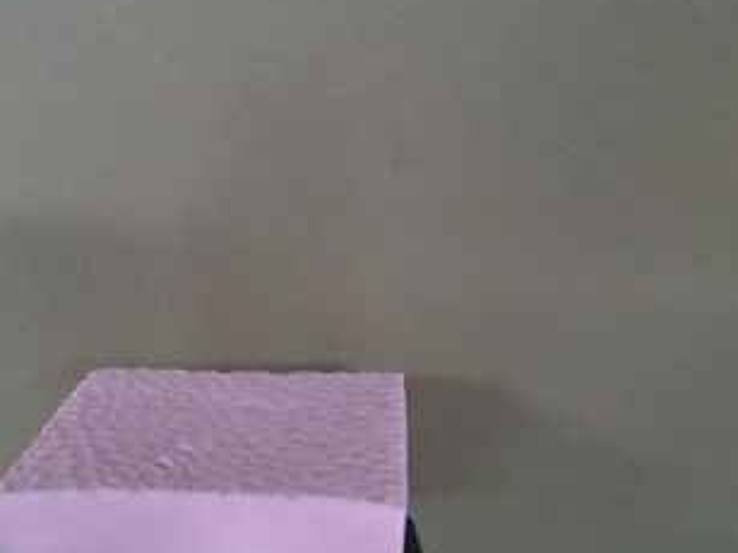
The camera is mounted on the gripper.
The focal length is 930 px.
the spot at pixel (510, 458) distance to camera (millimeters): 204
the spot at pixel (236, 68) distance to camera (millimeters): 189
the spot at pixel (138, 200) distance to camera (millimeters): 193
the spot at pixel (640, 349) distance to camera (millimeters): 203
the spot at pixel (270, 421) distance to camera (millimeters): 154
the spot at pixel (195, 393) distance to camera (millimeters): 169
